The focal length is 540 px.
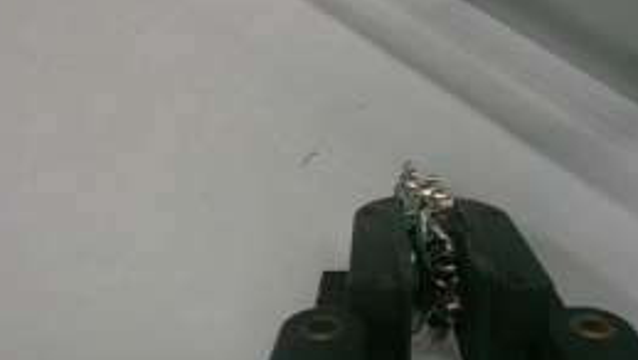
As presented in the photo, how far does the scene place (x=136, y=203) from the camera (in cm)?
14.6

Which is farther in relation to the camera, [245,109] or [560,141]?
[245,109]

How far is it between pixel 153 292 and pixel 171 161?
35 mm

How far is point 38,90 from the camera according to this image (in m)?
0.165

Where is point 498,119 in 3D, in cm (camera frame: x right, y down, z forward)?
(4.6, -1.5, 13.3)

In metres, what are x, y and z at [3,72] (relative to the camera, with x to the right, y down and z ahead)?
(-0.091, -0.031, 0.169)

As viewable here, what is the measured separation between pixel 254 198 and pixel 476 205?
0.207 ft

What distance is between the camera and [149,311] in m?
0.135

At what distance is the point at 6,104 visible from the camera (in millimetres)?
165

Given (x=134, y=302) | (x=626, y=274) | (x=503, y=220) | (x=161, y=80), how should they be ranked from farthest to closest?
(x=161, y=80) > (x=134, y=302) > (x=626, y=274) > (x=503, y=220)

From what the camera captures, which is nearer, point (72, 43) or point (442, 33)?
point (442, 33)

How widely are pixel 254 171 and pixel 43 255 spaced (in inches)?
2.33

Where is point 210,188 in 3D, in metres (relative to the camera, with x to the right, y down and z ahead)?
(-0.027, 0.002, 0.143)

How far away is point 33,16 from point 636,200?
0.178 meters

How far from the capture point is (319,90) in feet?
0.479

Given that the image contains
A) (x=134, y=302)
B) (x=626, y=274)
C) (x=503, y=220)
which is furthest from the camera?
(x=134, y=302)

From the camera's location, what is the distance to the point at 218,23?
0.160 metres

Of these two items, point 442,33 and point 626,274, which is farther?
point 442,33

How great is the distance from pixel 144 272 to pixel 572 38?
12.1 centimetres

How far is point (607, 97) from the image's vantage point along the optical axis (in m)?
0.129

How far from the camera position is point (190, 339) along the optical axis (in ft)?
0.429

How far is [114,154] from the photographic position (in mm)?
152

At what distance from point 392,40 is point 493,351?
0.320ft
